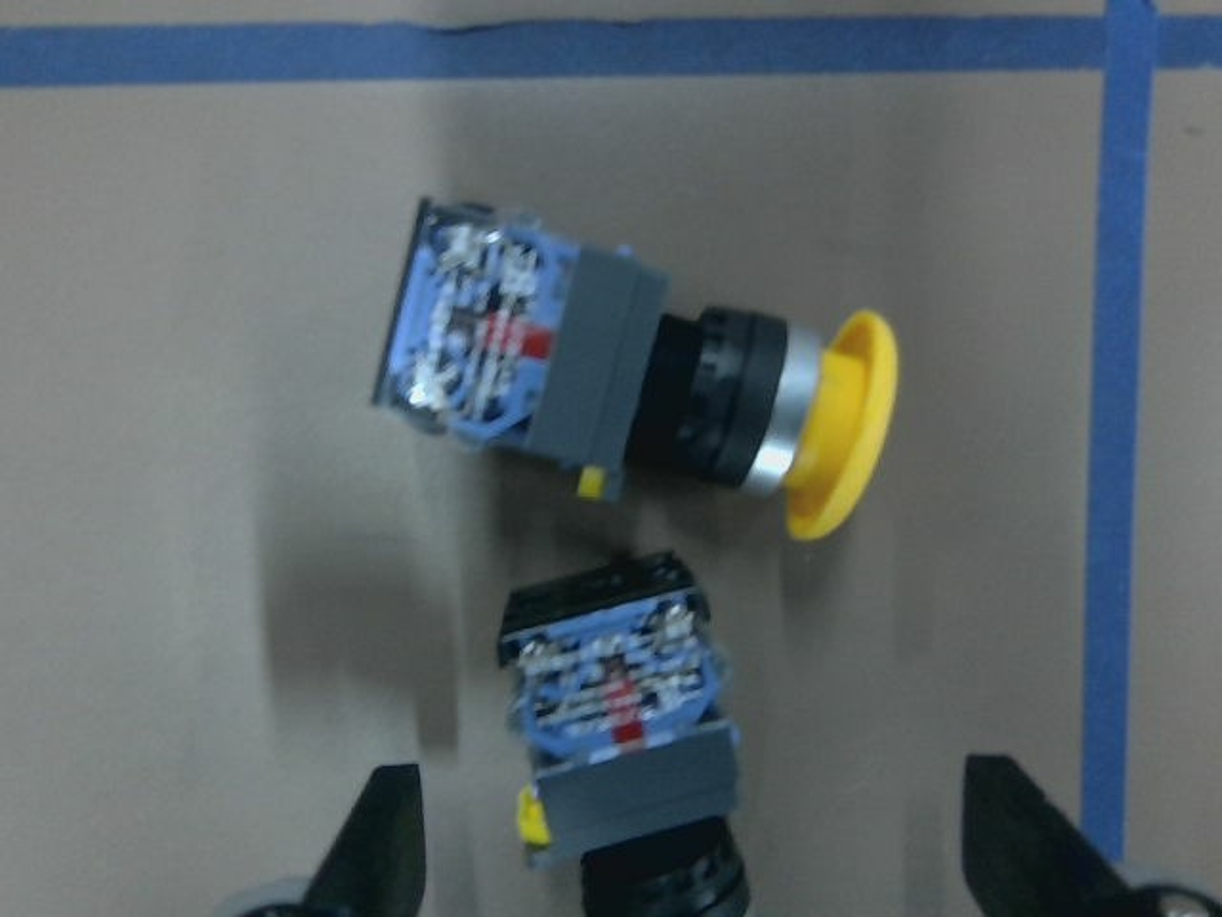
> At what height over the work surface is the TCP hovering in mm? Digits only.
16
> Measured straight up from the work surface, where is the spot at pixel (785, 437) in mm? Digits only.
32
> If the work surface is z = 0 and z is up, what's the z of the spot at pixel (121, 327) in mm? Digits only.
0
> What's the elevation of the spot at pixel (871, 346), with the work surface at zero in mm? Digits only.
28
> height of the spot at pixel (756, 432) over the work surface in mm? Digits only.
31
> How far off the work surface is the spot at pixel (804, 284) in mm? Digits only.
0
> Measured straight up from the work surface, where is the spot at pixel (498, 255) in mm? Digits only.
30
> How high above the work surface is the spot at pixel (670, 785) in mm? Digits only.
28
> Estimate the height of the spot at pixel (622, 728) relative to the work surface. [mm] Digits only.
28
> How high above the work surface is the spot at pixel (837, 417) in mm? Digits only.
31
